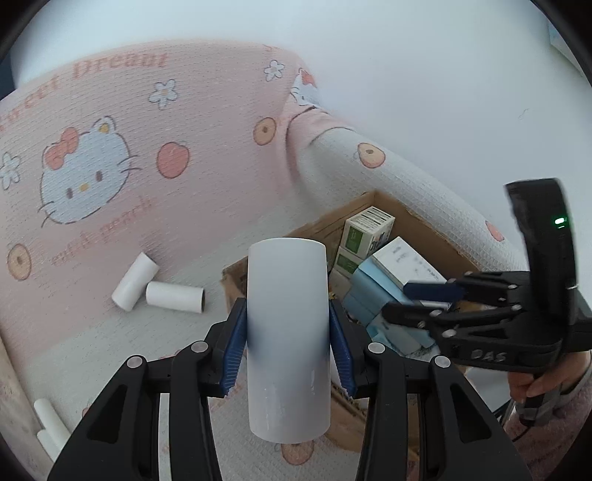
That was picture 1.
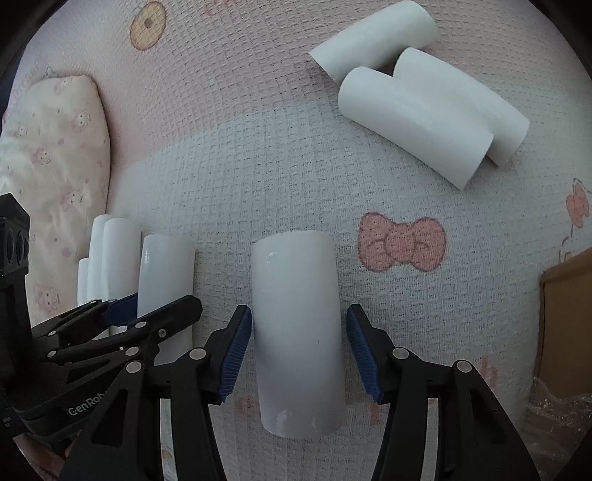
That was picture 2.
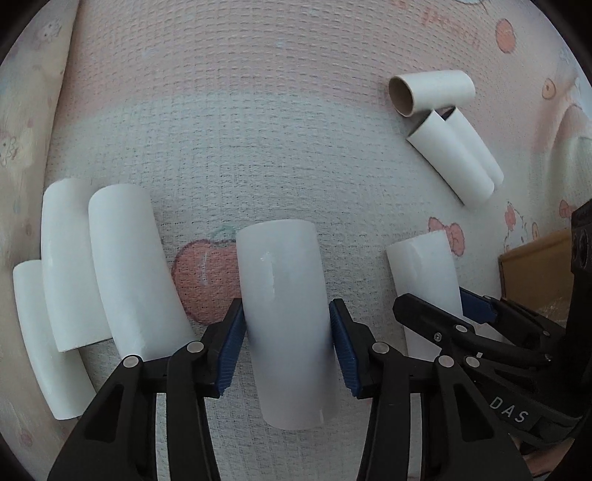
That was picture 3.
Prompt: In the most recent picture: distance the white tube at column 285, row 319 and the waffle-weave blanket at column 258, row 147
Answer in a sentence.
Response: Between the white tube at column 285, row 319 and the waffle-weave blanket at column 258, row 147, the distance is 4.7 inches.

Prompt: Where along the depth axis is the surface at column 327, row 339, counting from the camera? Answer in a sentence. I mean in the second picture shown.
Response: From the look of it, the surface at column 327, row 339 is 3.9 inches from the camera.

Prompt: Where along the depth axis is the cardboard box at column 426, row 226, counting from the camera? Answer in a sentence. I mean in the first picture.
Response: Seen from the camera, the cardboard box at column 426, row 226 lies at a depth of 12.5 inches.

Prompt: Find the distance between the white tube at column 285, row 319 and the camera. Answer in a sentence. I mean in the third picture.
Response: The depth of the white tube at column 285, row 319 is 3.9 inches.

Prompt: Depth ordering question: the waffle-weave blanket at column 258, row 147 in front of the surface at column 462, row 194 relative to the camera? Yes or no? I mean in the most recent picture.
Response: yes

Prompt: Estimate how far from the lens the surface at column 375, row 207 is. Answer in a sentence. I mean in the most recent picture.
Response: The range from the camera to the surface at column 375, row 207 is 6.5 inches.

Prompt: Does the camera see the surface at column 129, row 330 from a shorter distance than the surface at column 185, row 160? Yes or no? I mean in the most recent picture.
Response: yes

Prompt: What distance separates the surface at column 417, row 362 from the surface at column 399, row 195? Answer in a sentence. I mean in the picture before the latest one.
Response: In the real scene, the surface at column 417, row 362 and the surface at column 399, row 195 are separated by 3.9 inches, point to point.

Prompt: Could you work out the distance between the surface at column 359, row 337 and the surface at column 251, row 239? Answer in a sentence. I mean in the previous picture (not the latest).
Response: In the real scene, the surface at column 359, row 337 and the surface at column 251, row 239 are separated by 4.0 inches, point to point.

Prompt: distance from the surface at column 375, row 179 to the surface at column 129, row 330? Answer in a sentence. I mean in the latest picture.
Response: The actual distance between the surface at column 375, row 179 and the surface at column 129, row 330 is close to 7.6 inches.

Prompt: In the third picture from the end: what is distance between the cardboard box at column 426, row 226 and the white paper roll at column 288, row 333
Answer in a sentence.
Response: The 3D distance between the cardboard box at column 426, row 226 and the white paper roll at column 288, row 333 comes to 12.4 inches.

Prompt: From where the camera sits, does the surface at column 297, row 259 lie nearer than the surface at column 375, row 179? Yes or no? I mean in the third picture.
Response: yes

